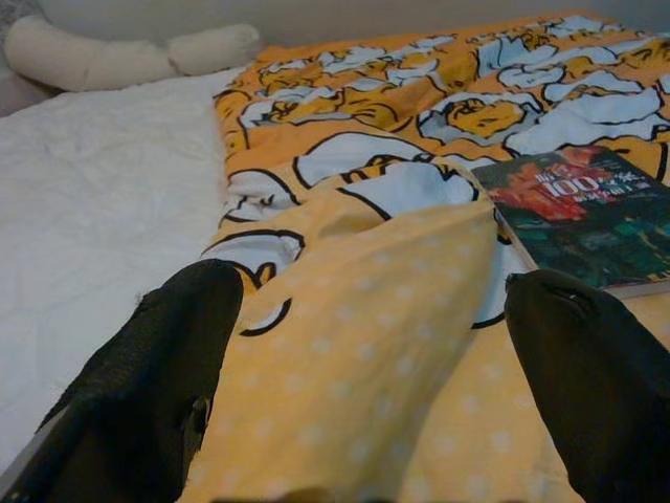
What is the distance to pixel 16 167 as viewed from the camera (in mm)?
796

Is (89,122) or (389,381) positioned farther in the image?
(89,122)

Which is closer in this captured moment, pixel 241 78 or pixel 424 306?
pixel 424 306

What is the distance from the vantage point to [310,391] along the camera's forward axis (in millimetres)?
229

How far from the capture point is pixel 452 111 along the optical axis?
63.5cm

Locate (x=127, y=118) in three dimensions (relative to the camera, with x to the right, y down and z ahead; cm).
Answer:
(-47.4, -29.4, 95.4)

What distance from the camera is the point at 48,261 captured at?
0.495m

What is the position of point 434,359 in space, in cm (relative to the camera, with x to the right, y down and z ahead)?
(5.9, 6.7, 26.4)

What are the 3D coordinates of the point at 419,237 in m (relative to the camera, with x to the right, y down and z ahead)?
(0.059, -0.010, 0.317)

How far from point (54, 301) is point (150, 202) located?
192mm

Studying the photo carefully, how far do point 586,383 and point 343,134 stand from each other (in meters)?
0.480

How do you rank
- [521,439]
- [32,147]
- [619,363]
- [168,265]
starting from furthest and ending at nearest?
[32,147], [168,265], [521,439], [619,363]

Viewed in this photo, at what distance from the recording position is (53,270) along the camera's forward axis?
0.475m

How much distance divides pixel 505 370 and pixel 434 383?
0.152ft

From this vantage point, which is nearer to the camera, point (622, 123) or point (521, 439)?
point (521, 439)

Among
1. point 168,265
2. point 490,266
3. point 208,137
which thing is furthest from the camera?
point 208,137

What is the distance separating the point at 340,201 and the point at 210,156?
39.1 centimetres

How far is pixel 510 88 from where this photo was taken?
2.245ft

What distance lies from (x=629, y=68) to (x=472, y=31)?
514 millimetres

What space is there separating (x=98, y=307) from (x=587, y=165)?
0.494 m

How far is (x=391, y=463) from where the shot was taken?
0.237 meters

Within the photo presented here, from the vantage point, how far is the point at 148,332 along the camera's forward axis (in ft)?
0.220

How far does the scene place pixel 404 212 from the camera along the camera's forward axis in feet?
1.150
